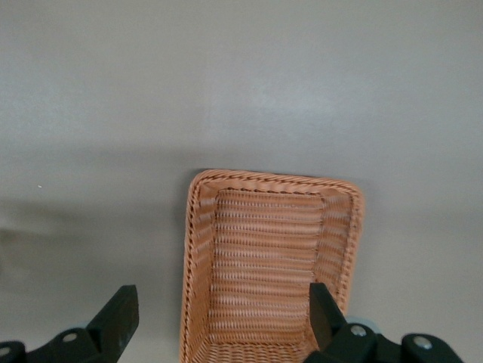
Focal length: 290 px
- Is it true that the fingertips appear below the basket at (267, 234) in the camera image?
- Yes.
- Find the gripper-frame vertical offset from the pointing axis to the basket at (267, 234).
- Down by 59 millimetres.
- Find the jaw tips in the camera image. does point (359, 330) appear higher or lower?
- Lower.
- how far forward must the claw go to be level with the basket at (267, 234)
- 301 millimetres.
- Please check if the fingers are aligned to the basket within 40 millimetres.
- No.
